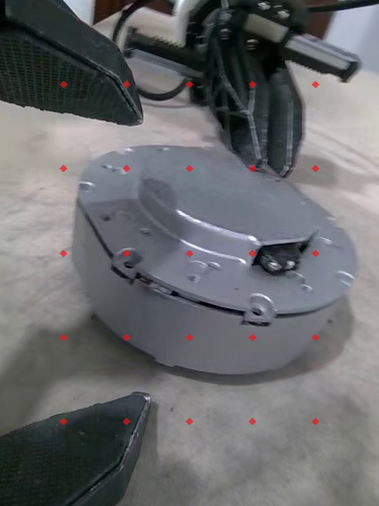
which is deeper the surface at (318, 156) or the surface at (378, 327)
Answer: The surface at (318, 156).
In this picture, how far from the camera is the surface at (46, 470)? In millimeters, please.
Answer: 73 mm.
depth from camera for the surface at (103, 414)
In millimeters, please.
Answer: 90 mm.
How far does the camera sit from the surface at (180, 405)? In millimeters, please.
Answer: 110 mm.
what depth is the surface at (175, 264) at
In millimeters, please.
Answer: 99 mm.
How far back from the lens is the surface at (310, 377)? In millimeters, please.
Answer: 129 mm.
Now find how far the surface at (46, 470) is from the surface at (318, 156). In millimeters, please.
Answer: 267 mm.
